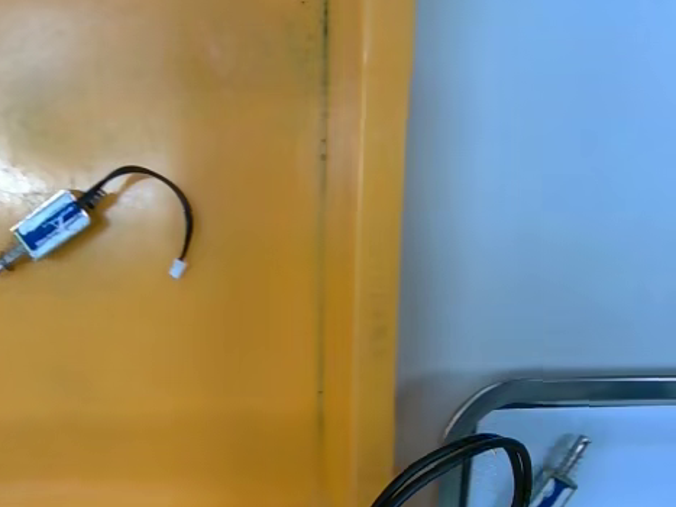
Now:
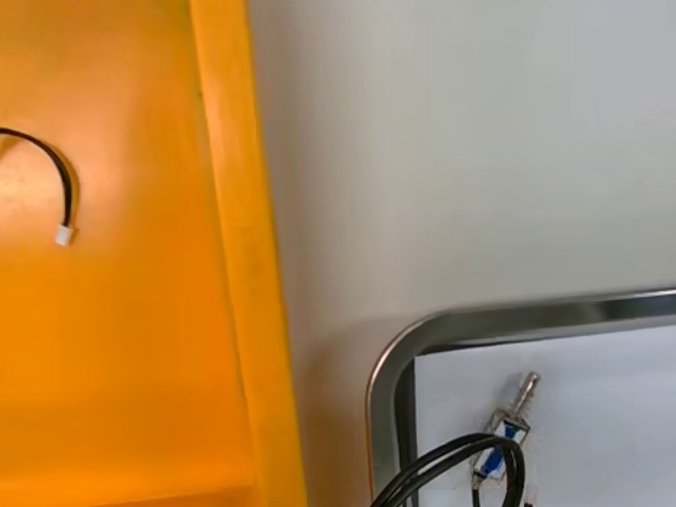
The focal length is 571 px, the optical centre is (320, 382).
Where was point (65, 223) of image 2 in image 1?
[181, 258]
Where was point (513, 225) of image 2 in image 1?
[581, 301]
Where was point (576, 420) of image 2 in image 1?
[615, 482]
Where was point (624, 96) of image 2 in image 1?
out of view
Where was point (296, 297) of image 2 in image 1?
hidden
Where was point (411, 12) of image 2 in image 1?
[519, 105]
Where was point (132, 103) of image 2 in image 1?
[259, 156]
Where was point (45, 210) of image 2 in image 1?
[163, 244]
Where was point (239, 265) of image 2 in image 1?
[366, 326]
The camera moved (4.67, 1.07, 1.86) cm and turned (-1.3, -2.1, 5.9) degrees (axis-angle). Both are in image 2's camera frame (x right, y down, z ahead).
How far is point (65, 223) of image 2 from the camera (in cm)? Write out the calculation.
In image 1: (181, 258)
Lens distortion: small
Without the rotation = (181, 258) rotated by (1.3, 2.1, -5.9) degrees = (190, 259)
Shift in x = 190 − 65 = 125 px
Pixels from centre = 190 − 320 = -130 px
Depth = (focal length × move right − pixels from centre × move ahead) ÷ shift = (571 × 4.67 − (-130) × 1.86) ÷ 125 = (2666.57 − (-241.8)) ÷ 125 = 2908.37 ÷ 125 = 23.3 cm
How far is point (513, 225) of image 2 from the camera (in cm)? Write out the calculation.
In image 1: (581, 301)
Lens distortion: small
Without the rotation = (581, 301) rotated by (1.3, 2.1, -5.9) degrees = (597, 258)
Shift in x = 597 − 513 = 84 px
Pixels from centre = 597 − 320 = 277 px
Depth = (focal length × move right − pixels from centre × move ahead) ÷ shift = (571 × 4.67 − 277 × 1.86) ÷ 84 = (2666.57 − 515.22) ÷ 84 = 2151.35 ÷ 84 = 25.6 cm
